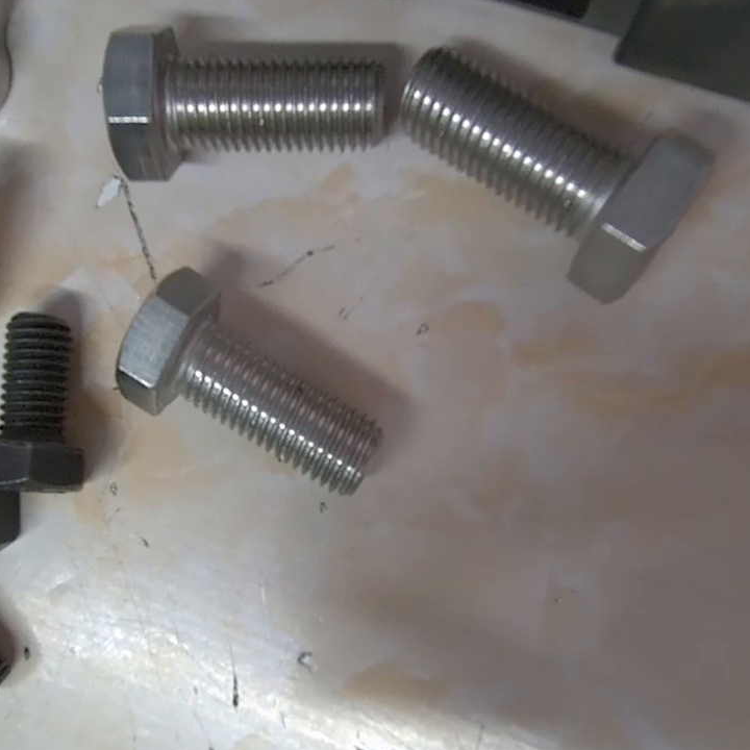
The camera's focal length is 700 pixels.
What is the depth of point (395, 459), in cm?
14.2
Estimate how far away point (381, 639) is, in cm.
14.5
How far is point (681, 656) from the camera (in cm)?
13.3
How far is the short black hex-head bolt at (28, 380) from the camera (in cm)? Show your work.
Real size ≈ 3.5 cm
Edges: (28, 313), (28, 491)
Size in the image = 491 − 313 = 178 px
Distance = focal length × real size ÷ size in the image = 700 × 3.5 ÷ 178 = 13.8 cm
